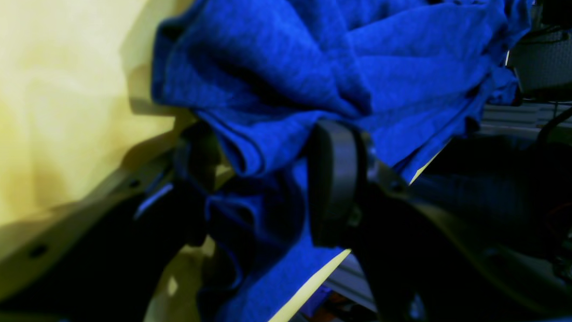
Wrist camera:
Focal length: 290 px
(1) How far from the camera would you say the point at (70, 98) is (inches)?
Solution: The point at (70, 98) sits about 3.4in away.
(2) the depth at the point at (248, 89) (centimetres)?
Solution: Somewhere near 11.1cm.
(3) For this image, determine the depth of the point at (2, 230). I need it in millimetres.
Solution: Around 81mm.
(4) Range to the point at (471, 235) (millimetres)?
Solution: I'd say 64mm.
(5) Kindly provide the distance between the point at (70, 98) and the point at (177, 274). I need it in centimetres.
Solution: That's roughly 7.7cm.
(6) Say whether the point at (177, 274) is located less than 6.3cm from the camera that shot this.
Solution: no
